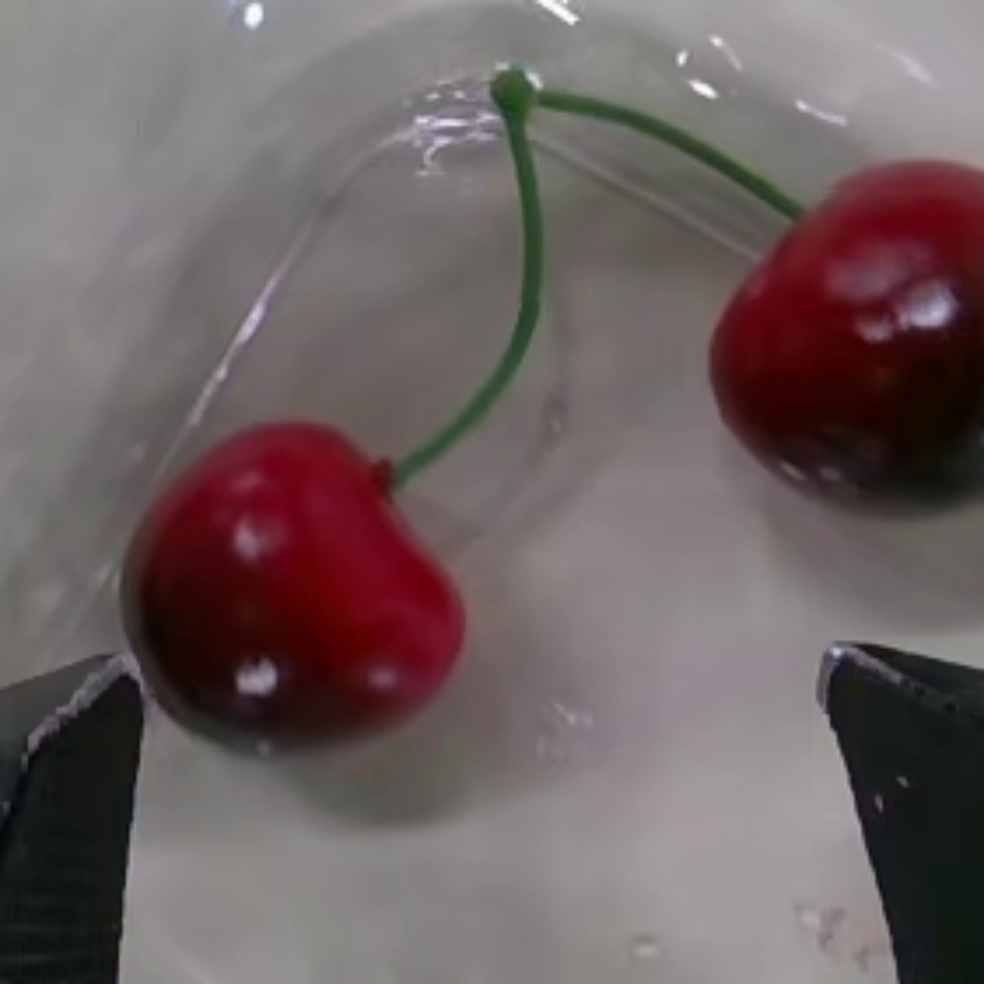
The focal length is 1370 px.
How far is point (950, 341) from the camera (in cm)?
11.7
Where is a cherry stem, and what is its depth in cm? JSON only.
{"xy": [516, 92], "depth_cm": 13.7}
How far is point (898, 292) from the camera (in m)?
0.12
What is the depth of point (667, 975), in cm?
13.4
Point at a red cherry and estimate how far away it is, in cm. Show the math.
Position in the image: (288, 614)
Edge pixels: (203, 461), (358, 732)
Apparent size = sqrt((358 - 203)^2 + (732 - 461)^2) = 312 px
Actual size: about 3.0 cm
Depth = focal length * actual size / apparent size = 1370 * 3.0 / 312 = 13.2 cm
